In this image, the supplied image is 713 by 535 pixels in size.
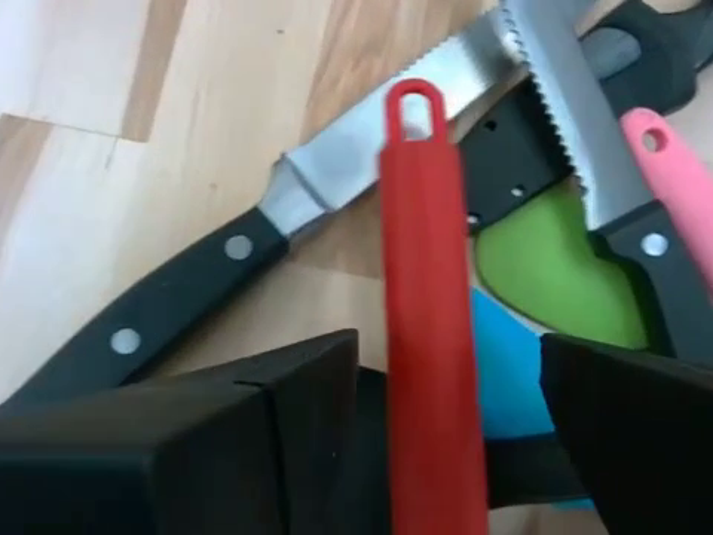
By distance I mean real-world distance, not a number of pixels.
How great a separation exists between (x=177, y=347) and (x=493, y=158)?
0.10m

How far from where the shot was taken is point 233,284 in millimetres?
132

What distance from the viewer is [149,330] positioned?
129 millimetres

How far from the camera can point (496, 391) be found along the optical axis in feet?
0.40

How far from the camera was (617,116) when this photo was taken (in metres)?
0.13

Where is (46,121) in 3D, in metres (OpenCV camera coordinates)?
(-0.092, -0.044, 0.152)

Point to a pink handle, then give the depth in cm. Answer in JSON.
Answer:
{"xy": [701, 223], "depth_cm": 12.7}

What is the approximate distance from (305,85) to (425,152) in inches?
2.10

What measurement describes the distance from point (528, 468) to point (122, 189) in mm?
137

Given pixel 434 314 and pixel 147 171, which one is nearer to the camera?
pixel 434 314

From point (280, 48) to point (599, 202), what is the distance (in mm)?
105

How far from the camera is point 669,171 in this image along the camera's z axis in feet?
0.42

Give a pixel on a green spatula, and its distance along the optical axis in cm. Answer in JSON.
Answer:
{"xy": [553, 283], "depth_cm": 13.4}

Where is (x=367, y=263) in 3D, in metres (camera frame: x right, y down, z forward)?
(0.004, -0.001, 0.140)

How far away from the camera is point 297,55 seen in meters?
0.15

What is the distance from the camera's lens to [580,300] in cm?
13.3

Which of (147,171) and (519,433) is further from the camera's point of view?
(147,171)

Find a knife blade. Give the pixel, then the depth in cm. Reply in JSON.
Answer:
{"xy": [360, 149], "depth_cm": 13.4}

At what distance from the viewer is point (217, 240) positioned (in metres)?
0.13

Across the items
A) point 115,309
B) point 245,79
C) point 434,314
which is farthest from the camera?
point 245,79

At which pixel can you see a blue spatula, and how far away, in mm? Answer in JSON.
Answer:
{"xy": [511, 372], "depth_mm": 123}
